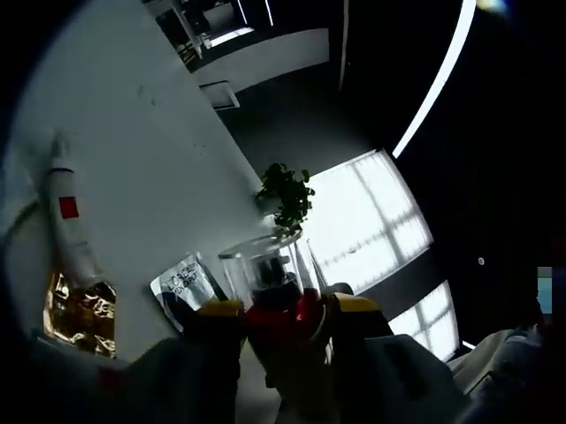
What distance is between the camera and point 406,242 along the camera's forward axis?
7.487 feet

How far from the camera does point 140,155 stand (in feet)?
0.628

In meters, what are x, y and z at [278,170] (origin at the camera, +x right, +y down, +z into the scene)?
(-0.047, -0.226, 1.009)

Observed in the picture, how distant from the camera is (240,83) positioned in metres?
2.319

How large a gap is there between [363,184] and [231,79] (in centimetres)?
253.0

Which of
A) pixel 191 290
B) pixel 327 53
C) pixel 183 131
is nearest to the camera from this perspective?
pixel 191 290

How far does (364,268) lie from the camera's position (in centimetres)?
230.5

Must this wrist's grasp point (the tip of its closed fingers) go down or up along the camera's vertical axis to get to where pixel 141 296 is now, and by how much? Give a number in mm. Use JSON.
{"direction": "down", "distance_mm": 28}

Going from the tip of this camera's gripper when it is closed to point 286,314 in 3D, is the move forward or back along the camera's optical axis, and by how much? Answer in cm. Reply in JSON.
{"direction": "back", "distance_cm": 4.0}

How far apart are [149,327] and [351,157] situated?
2.877m

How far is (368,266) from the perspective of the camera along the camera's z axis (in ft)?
7.551

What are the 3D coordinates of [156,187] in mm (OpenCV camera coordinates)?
(-183, -33, 215)

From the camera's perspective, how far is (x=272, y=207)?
1.014 m

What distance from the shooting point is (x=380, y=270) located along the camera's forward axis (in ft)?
7.408

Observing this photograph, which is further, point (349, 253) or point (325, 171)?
point (325, 171)

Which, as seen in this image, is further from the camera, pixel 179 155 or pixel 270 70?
pixel 270 70

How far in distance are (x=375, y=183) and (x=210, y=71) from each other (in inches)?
113.82

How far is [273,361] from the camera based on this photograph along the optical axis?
8.3cm

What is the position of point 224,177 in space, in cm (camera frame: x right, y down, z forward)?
(-20.8, -11.0, 58.9)

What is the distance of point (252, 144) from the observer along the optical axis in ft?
8.996

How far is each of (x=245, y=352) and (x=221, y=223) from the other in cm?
27.9

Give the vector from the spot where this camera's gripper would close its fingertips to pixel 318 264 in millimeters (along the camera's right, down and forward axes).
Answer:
(435, 669, 2286)

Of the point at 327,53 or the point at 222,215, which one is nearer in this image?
the point at 222,215

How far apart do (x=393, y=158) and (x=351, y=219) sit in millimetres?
1264

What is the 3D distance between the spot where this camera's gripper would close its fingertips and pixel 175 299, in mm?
132

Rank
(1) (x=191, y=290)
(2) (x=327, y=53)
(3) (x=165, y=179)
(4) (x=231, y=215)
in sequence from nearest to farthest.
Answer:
(1) (x=191, y=290) → (3) (x=165, y=179) → (4) (x=231, y=215) → (2) (x=327, y=53)

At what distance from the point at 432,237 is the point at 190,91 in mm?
3234
